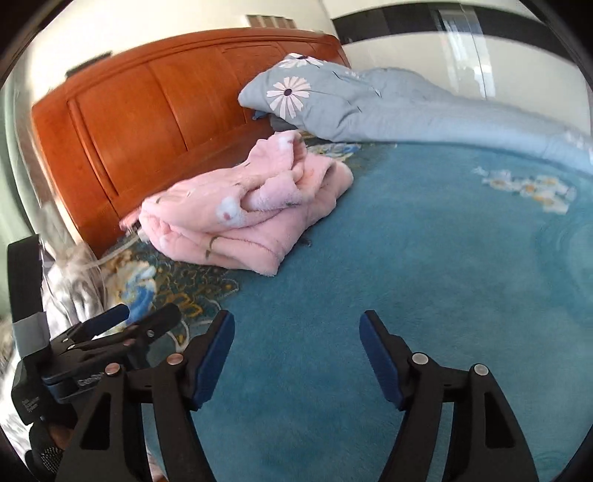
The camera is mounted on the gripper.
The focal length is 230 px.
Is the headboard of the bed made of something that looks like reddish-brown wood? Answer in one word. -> Yes
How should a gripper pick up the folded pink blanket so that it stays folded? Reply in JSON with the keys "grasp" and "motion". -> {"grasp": "pinch firmly through several layers of the fold", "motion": "lift slowly and keep it level"}
Looking at this photo, what's the depth of the quilt @ (x=371, y=108)? Round it. -> 54 cm
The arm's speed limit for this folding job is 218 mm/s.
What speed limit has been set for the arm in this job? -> The arm's speed limit is 218 mm/s.
Tell me if point (x=281, y=429) is beyond 7.2 cm from the camera. (yes/no) -> Yes
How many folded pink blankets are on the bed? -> Just one
